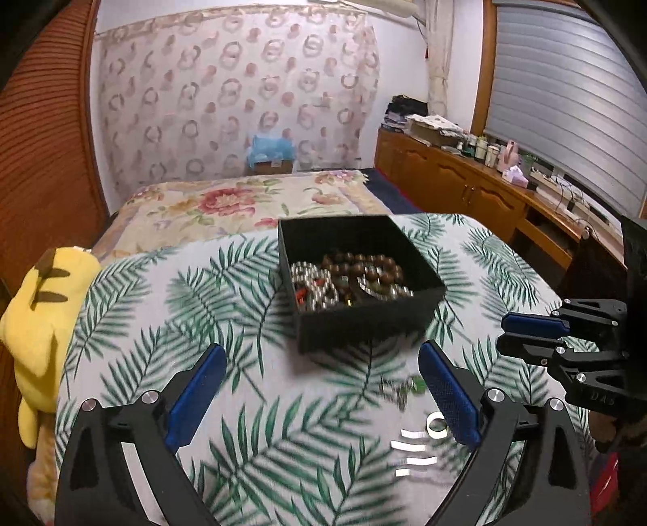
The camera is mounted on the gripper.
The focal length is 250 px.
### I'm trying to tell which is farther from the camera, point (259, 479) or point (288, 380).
Point (288, 380).

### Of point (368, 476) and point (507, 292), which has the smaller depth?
Point (368, 476).

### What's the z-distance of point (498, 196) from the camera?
1086 millimeters.

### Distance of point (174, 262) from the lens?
271 millimeters.

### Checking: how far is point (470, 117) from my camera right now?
1426 millimeters.

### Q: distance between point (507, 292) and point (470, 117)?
1938 millimeters.

